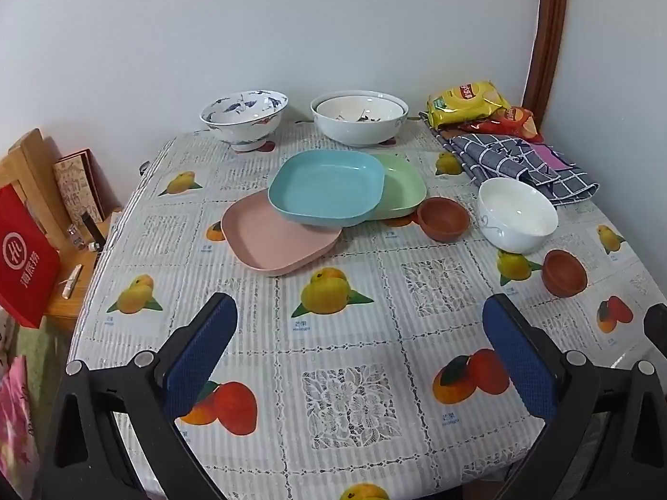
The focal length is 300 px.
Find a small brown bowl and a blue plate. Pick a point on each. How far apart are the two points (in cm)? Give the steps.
Small brown bowl: pixel (443, 219), depth ≈ 39.6 cm
Blue plate: pixel (318, 187), depth ≈ 39.9 cm
Difference in the image plane ≈ 17.7 cm
Depth difference = 39.9 - 39.6 = 0.3 cm
Distance = √(difference in the image plane² + depth difference²) = √(17.7² + 0.3²) = 17.7 cm
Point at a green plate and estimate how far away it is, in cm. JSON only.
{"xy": [404, 193], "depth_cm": 45.0}
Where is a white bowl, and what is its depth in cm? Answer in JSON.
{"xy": [515, 217], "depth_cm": 39.3}
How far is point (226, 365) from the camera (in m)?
0.24
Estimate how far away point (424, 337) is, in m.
0.28
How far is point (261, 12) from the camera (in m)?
0.49
